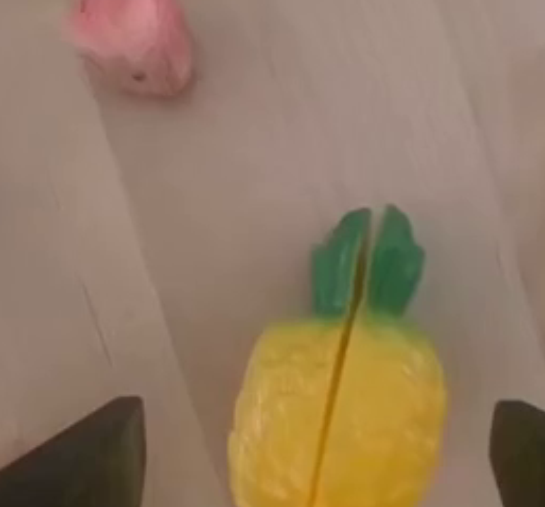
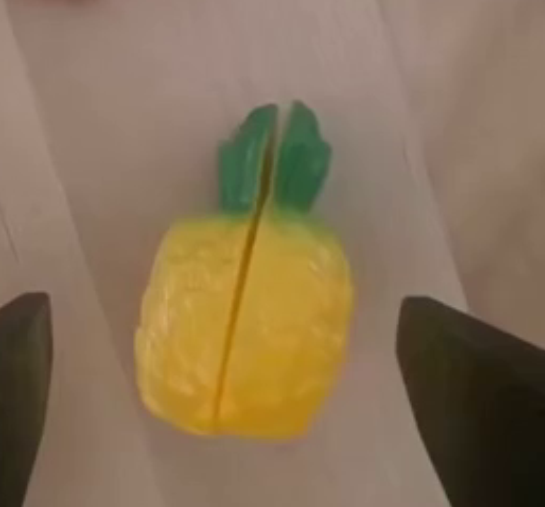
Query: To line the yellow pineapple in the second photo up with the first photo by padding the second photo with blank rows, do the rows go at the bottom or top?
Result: top
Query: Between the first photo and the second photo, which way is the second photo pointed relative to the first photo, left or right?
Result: right
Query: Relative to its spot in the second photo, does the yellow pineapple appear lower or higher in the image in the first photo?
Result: lower
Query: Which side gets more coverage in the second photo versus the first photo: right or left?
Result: right
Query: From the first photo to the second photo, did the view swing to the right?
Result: yes
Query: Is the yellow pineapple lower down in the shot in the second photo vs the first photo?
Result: no
